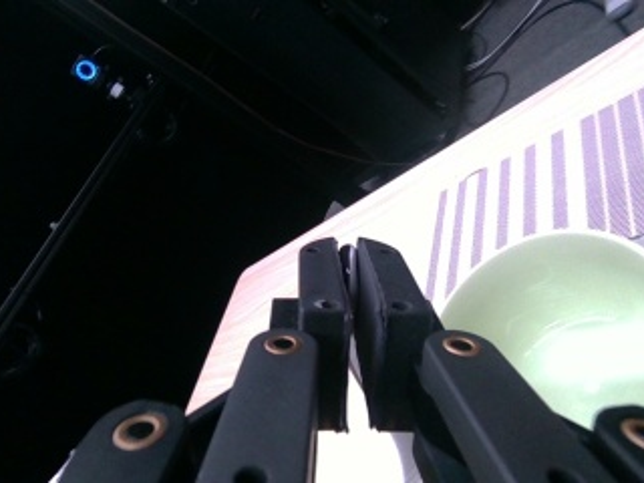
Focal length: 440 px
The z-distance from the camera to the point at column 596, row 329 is 0.8 feet.
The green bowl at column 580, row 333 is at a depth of 0.8 feet.
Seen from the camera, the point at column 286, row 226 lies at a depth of 5.3 feet.
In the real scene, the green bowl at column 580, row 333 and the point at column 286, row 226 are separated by 4.6 feet, point to point.
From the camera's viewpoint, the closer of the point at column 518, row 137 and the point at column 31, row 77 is the point at column 518, row 137.
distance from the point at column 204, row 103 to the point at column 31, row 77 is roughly 1.6 feet
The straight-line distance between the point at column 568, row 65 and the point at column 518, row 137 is 4.1 feet.
